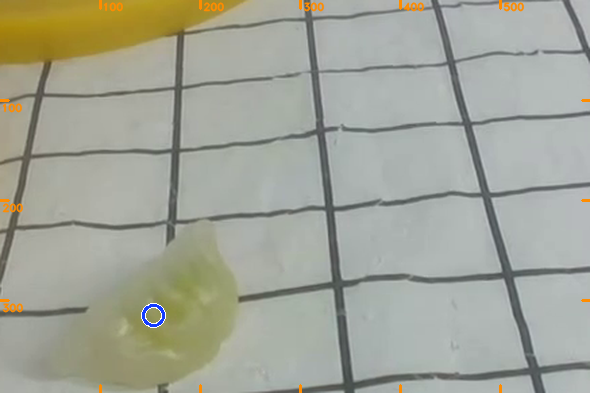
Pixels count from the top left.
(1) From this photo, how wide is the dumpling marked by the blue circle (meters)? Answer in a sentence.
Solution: The dumpling marked by the blue circle is approximately 0.049 metres in width.
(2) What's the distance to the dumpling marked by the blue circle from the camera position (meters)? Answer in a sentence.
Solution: The distance between the lens and the dumpling marked by the blue circle is 0.318 metres.
